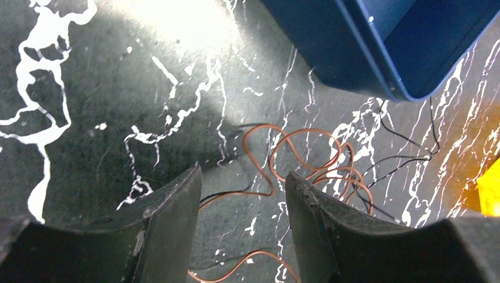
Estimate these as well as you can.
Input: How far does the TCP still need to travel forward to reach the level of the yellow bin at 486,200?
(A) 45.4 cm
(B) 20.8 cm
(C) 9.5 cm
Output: (C) 9.5 cm
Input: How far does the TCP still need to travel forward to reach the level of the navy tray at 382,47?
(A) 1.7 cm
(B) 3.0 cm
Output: (A) 1.7 cm
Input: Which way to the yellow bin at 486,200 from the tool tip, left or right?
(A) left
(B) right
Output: (B) right
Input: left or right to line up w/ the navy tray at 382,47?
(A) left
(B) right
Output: (B) right
